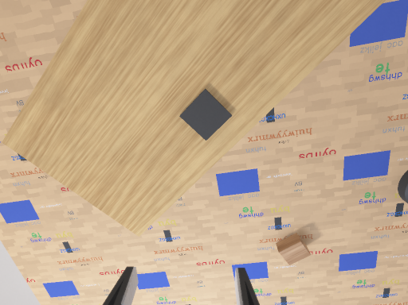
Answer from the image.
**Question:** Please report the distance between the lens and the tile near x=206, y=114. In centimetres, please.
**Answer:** 38.2

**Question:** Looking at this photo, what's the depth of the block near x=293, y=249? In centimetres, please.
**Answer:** 45.7

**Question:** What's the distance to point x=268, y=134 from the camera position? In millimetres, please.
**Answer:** 398

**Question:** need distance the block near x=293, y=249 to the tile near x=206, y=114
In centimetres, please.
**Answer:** 30.8

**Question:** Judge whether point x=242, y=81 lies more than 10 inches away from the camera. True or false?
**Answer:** True

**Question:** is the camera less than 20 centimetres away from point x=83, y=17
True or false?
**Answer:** False

